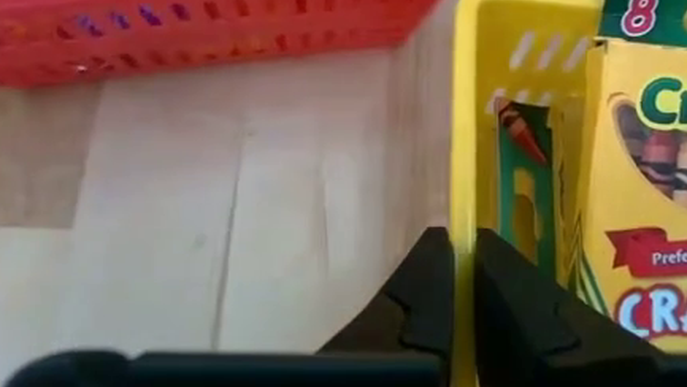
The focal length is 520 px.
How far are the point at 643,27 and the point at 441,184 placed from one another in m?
0.073

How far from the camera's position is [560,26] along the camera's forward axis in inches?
4.39

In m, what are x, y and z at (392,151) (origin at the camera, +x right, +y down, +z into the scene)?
(0.016, -0.013, 0.158)

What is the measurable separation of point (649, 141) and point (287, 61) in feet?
0.360

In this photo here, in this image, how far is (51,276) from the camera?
0.152m

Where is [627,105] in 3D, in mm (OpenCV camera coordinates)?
(57, -18, 96)

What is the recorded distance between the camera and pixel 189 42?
0.463 ft

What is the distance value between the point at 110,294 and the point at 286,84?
0.254ft

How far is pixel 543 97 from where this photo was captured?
13.6 centimetres

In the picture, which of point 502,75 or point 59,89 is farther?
point 59,89

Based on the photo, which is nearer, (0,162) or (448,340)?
(448,340)

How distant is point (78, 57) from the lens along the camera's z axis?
143mm

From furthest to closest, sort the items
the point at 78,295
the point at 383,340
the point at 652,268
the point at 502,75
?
the point at 78,295 → the point at 502,75 → the point at 652,268 → the point at 383,340

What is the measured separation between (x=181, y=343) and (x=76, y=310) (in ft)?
0.097

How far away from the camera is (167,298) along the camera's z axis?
0.493 ft

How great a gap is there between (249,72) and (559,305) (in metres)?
0.125

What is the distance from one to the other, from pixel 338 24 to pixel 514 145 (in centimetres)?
5.9

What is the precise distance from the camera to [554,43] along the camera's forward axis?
117 mm

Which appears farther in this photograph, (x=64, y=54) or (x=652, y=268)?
(x=64, y=54)

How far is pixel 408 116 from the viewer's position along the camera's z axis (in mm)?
161

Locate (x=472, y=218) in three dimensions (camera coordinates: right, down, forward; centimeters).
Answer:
(2.4, 0.5, 9.5)

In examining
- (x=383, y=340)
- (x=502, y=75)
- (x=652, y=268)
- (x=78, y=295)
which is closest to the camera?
(x=383, y=340)

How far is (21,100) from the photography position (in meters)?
0.164
